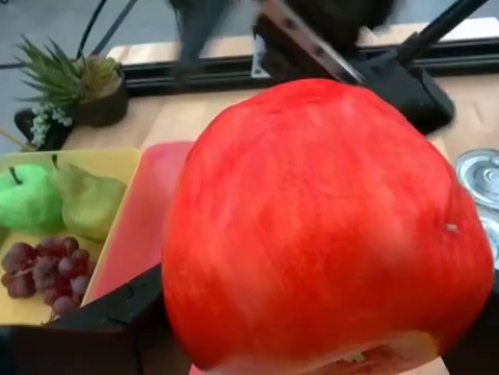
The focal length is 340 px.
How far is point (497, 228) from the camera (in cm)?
30.4
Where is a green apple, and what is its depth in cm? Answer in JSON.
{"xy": [22, 197], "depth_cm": 34.2}
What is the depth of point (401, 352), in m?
0.072
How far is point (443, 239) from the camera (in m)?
0.062
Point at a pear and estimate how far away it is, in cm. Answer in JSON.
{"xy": [92, 193], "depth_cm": 33.6}
